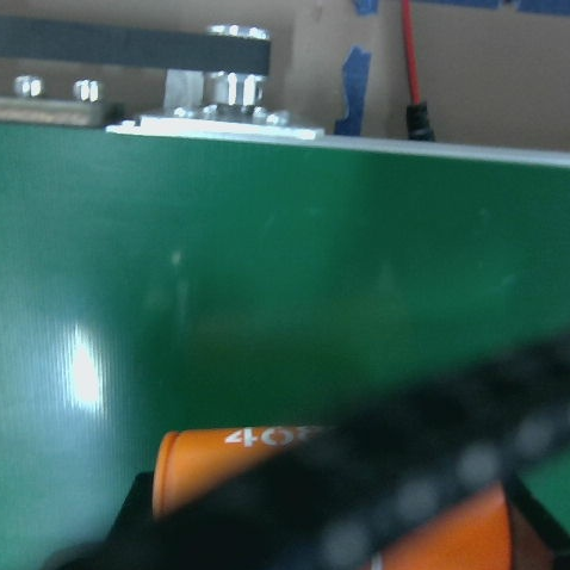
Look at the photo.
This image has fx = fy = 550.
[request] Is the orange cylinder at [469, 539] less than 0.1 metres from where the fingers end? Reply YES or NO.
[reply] YES
